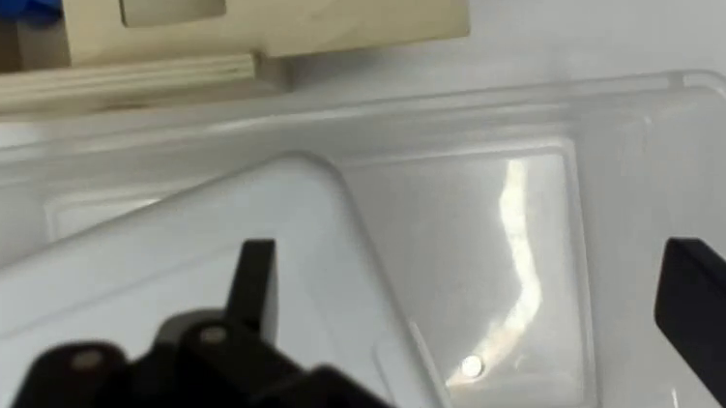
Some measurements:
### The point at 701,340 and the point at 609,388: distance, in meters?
Around 0.265 meters, point to point.

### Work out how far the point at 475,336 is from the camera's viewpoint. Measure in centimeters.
The depth is 38.7 centimeters.

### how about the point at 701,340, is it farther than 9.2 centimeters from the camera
yes

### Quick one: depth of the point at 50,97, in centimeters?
21.8 centimeters, roughly.

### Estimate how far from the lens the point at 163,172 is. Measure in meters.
It's about 0.370 meters away.

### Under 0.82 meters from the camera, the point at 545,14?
yes

